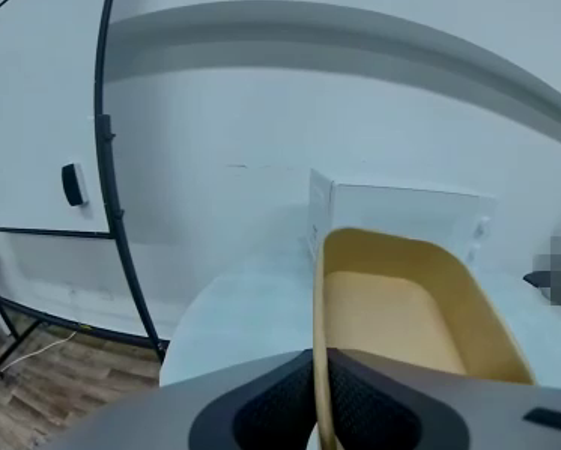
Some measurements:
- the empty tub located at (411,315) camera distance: 142 mm
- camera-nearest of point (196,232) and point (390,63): point (390,63)
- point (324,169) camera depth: 786 mm
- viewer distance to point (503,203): 754 mm
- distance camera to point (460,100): 647 mm
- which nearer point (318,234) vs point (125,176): point (318,234)
